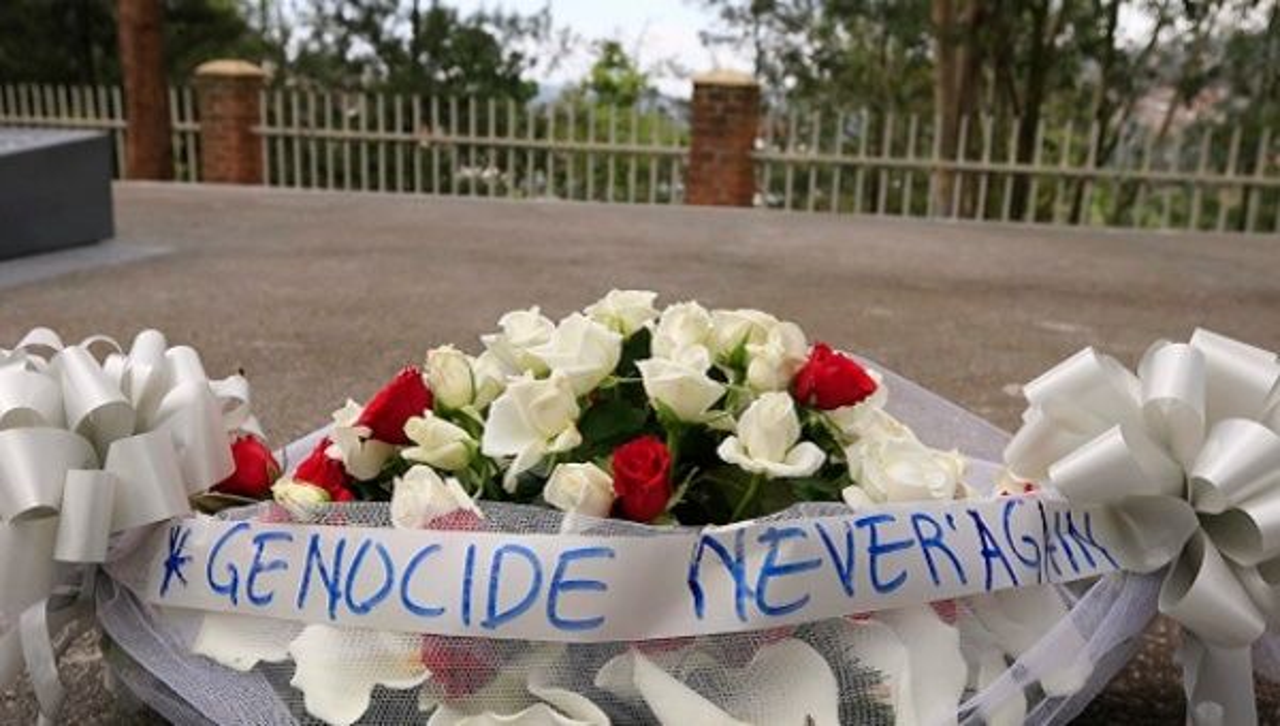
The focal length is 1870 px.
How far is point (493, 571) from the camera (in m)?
1.16
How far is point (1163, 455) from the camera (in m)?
1.20
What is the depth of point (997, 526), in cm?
119.1
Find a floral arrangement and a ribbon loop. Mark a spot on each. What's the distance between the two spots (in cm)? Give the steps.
Floral arrangement: at (617, 425), depth ≈ 119.7 cm
Ribbon loop: at (1116, 468), depth ≈ 118.7 cm
Difference in the image plane ≈ 31.9 cm
Depth difference = 119.7 - 118.7 = 1.0 cm
Straight-line distance = √(difference in the image plane² + depth difference²) = √(31.9² + 1.0²) = 31.9 cm
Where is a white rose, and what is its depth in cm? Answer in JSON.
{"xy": [532, 423], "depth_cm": 118.8}
